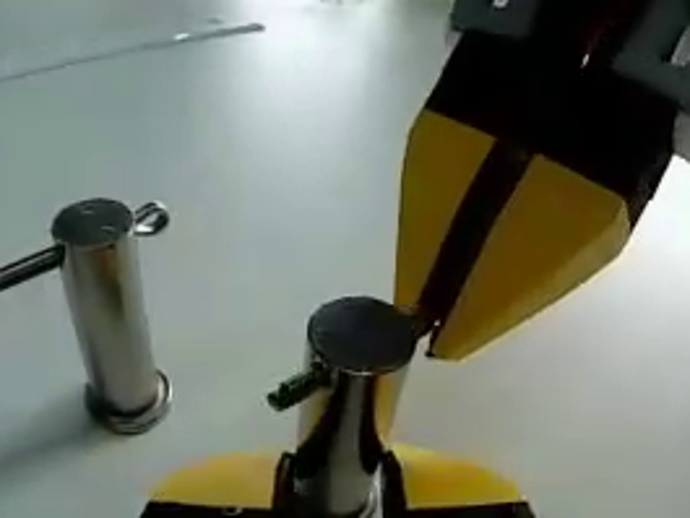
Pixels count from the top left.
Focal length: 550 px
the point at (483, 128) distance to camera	112 mm
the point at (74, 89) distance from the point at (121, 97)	41 mm
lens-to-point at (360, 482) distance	119 mm
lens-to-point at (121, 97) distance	320 mm
